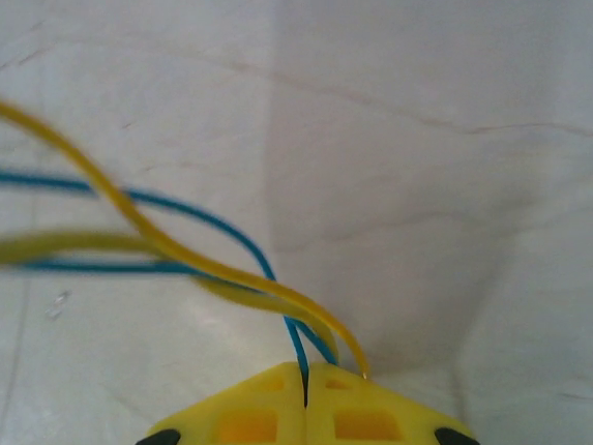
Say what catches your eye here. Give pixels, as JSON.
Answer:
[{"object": "yellow wire", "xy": [181, 254]}]

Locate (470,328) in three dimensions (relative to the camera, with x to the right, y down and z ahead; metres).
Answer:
(0.037, 0.023, 0.085)

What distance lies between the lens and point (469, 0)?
8.7 cm

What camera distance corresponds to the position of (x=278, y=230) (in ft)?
0.33

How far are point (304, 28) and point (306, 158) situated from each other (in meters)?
0.03

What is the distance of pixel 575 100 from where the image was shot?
8.0cm

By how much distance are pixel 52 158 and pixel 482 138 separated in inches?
4.81

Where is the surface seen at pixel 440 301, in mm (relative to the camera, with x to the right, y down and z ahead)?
(31, 17, 88)

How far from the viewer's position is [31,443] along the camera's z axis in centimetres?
12.8

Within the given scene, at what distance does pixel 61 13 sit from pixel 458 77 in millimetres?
119

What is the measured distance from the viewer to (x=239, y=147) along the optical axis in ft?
0.34

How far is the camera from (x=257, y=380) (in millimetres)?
82

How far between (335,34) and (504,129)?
44 millimetres

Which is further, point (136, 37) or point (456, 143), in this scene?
point (136, 37)

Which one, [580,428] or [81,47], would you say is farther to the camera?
[81,47]

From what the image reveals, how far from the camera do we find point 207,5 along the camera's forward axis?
0.356 ft

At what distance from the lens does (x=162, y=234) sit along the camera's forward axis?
111mm

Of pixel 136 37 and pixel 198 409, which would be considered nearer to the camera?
pixel 198 409
